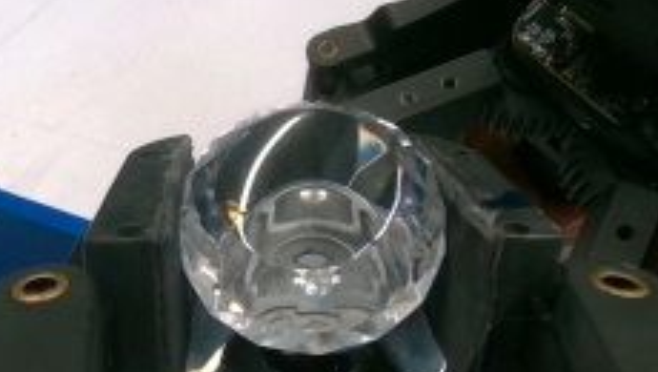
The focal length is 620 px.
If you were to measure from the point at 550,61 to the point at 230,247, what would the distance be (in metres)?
0.098

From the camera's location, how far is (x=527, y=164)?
0.170 metres

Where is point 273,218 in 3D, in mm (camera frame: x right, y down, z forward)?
(-8, 4, 83)

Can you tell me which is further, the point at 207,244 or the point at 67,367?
the point at 207,244

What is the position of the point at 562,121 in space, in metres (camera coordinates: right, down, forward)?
(0.054, -0.015, 0.153)

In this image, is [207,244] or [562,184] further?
[562,184]

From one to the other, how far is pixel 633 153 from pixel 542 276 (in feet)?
0.246

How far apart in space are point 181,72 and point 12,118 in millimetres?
92

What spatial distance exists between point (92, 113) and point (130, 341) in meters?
0.258

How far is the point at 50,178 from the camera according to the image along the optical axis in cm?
27.7

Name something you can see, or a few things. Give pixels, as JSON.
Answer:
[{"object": "faceted clear knob", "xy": [313, 230]}]

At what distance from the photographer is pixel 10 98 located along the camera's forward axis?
314mm

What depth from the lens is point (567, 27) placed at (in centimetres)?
15.0

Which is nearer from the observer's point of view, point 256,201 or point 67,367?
point 67,367

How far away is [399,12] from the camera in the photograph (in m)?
0.167

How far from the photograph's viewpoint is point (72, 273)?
3.01 inches

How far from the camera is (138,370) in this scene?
0.081 m

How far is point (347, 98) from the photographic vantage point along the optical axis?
0.562 ft
